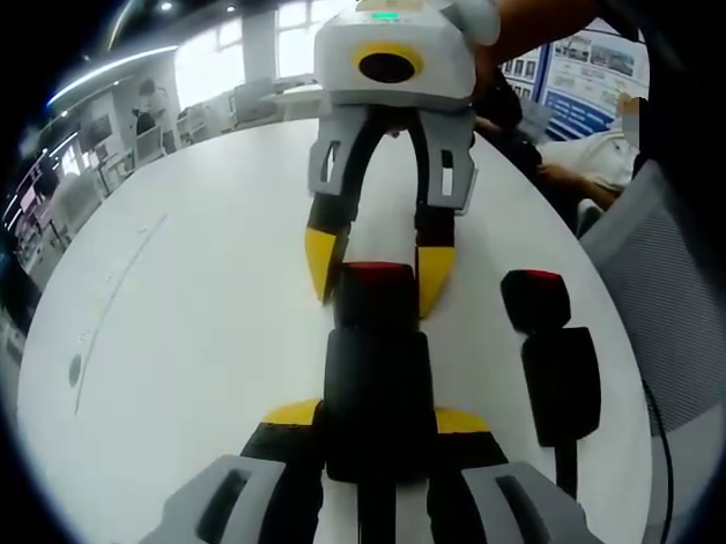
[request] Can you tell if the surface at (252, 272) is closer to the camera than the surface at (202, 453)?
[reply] no
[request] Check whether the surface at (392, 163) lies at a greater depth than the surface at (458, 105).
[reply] yes
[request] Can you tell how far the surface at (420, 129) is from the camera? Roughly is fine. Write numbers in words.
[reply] one hundred twenty-seven millimetres
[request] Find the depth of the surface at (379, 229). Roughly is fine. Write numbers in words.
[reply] two hundred twenty millimetres
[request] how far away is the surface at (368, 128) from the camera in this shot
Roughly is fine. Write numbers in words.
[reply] one hundred thirty-two millimetres
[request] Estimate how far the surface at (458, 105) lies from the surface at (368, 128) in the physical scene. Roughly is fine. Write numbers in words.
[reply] fifty-six millimetres
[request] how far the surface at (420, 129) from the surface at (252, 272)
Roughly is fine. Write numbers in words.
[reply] one hundred fifty-nine millimetres
